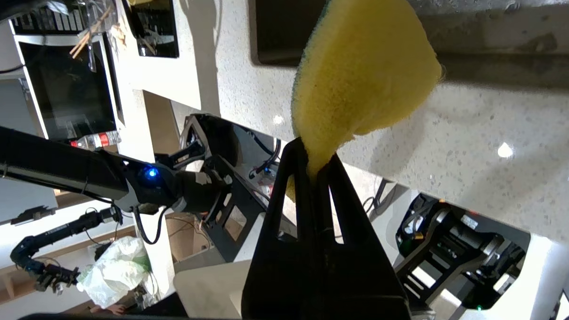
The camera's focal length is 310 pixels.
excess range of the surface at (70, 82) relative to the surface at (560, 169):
93.2 centimetres
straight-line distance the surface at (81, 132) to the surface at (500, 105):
144.0 centimetres
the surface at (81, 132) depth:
125.3 centimetres
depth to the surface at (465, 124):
24.4 centimetres
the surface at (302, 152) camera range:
11.3 centimetres
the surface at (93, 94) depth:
120.1 centimetres
